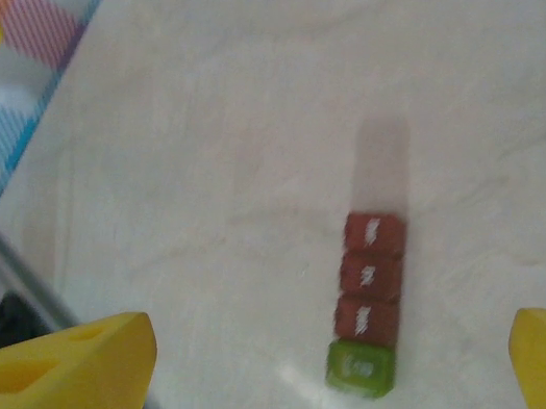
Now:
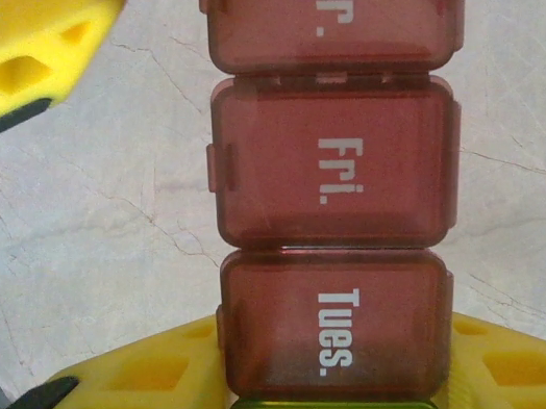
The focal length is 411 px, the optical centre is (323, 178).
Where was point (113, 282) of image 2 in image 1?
[198, 284]
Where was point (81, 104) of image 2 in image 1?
[177, 177]
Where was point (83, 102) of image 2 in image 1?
[178, 175]
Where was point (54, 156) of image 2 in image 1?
[159, 211]
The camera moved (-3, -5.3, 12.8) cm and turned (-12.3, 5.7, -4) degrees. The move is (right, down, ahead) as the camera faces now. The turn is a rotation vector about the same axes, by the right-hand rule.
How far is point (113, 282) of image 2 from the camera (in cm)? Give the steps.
In image 1: (198, 284)
Lens distortion: small
With the camera's turn undone = (198, 284) rotated by (12.3, -5.7, 4) degrees = (152, 185)
Shift in y = 185 - 282 = -97 px
Pixels from centre = 185 - 178 = 7 px
Depth = (focal length * move down - pixels from centre * move ahead) / shift = (411 * (-5.3) - 7 * 12.8) / (-97) = (-2178.3 - 89.6) / (-97) = -2267.9 / (-97) = 23.4 cm
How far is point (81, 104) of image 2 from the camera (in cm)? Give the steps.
In image 1: (177, 177)
Lens distortion: small
With the camera's turn undone = (177, 177) rotated by (12.3, -5.7, 4) degrees = (128, 73)
Shift in x = 128 - 81 = 47 px
Pixels from centre = 128 - 323 = -195 px
Depth = (focal length * move right - pixels from centre * move ahead) / shift = (411 * (-3) - (-195) * 12.8) / 47 = (-1233 - (-2496)) / 47 = 1263 / 47 = 26.9 cm
